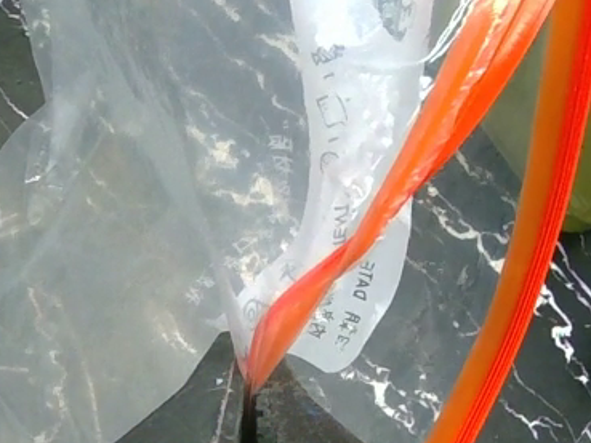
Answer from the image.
Input: As seen in the photo, which lies farther from the camera: the spot at (175,339) or the spot at (497,216)?
Output: spot at (497,216)
Input: The spot at (578,285) and the spot at (204,410): which is further from the camera?
Output: spot at (578,285)
Input: Which one is less deep in the scene, the spot at (31,8) or the spot at (201,405)?
Output: spot at (201,405)
Input: What distance is the spot at (428,301) from the camera at? In inches, please. Digits only.
Output: 16.8
Input: distance the spot at (31,8) and the spot at (201,405)
In inches, please. Digits only.
Output: 14.5
